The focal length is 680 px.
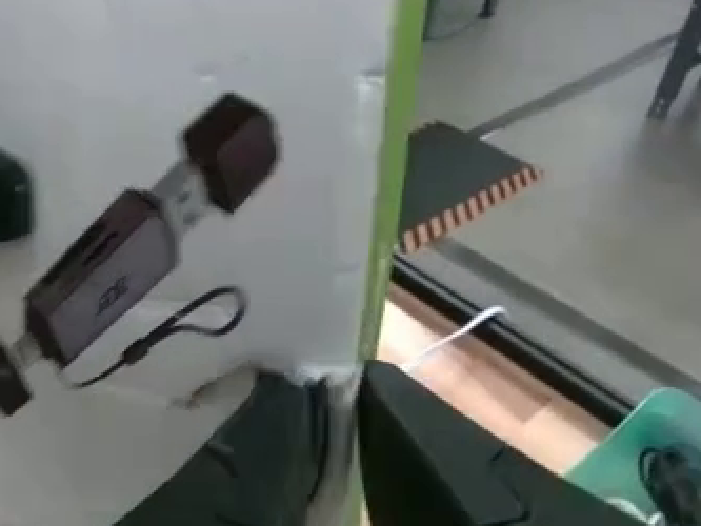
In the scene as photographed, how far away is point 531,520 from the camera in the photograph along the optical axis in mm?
62

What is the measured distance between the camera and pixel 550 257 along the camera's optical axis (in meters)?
2.219

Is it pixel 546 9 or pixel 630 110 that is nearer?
pixel 630 110

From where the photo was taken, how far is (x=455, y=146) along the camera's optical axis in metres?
2.663

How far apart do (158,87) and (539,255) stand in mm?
2215

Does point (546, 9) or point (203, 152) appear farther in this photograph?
point (546, 9)

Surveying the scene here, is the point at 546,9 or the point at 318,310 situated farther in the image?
the point at 546,9

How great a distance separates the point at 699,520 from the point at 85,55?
0.451m

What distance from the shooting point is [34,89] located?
0.098 metres

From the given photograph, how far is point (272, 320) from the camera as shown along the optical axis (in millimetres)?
103

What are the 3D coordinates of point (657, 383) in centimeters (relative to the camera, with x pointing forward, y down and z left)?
(182.4, 31.0, -77.7)

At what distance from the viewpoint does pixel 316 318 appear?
0.101 m

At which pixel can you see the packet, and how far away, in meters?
(156,156), 0.098 meters

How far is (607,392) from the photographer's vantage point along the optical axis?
21.41 inches

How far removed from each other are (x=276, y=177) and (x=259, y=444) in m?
0.039

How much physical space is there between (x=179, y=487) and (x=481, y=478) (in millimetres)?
30

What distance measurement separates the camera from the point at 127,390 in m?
0.111

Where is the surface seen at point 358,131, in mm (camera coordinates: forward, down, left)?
(93, -18, -1)
